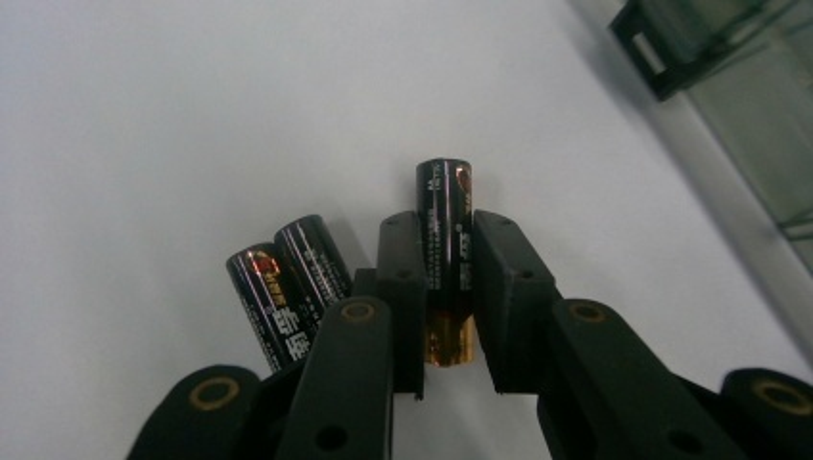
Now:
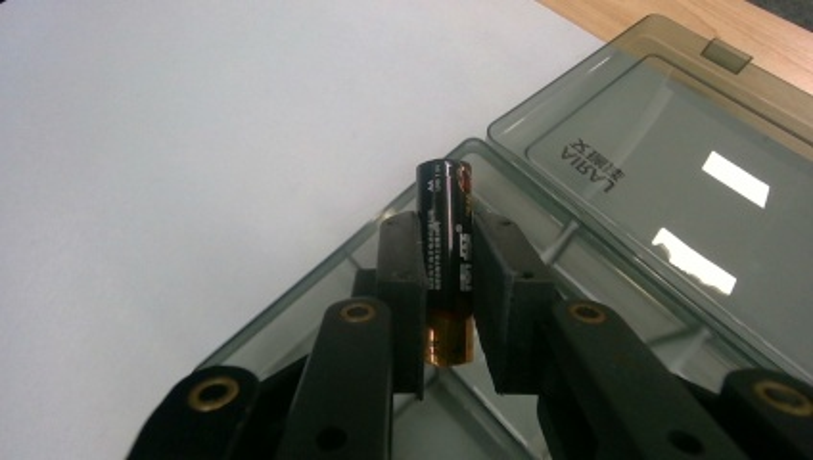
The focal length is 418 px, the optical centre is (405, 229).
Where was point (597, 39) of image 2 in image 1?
out of view
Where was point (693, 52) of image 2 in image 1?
out of view
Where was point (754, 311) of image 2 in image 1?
out of view
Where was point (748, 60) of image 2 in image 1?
out of view
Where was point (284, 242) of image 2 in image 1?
out of view
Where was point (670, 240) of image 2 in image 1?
out of view
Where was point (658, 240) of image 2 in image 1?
out of view
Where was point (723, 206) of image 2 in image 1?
out of view
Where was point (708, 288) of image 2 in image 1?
out of view
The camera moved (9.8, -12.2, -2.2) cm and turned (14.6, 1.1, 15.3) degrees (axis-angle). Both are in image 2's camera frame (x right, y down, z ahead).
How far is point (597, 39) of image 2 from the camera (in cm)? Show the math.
In image 1: out of view, so can't triangulate
Estimated depth ~ 22.1 cm
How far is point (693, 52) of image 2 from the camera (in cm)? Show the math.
In image 1: out of view, so can't triangulate
Estimated depth ~ 20.8 cm
